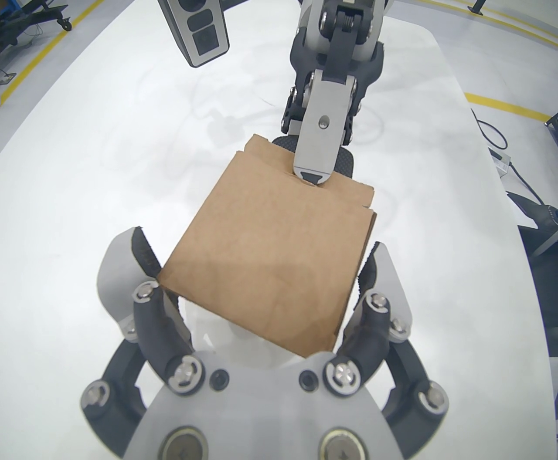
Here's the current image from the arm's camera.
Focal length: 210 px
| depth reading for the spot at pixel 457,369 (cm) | 15.0 |
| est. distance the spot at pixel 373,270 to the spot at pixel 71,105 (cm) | 36.7 |
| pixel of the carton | 270,243 |
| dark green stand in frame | 0 |
